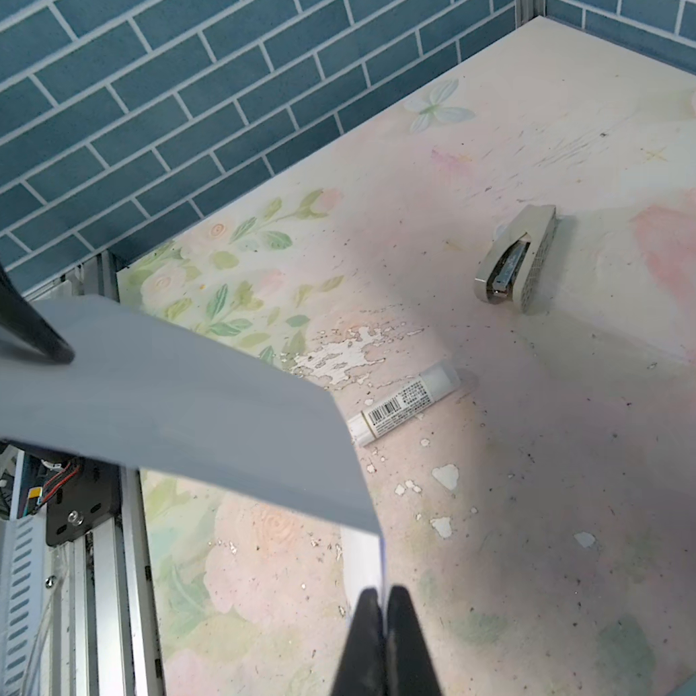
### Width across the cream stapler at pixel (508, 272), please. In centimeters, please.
Looks like 4.6 cm.

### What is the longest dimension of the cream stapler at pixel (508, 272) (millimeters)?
close to 96 mm

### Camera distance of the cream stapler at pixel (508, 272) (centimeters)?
I'd estimate 40.9 cm.

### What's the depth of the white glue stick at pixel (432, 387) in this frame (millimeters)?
The camera is 369 mm from the white glue stick at pixel (432, 387).

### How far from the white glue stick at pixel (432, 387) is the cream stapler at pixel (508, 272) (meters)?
That's roughly 0.125 m.

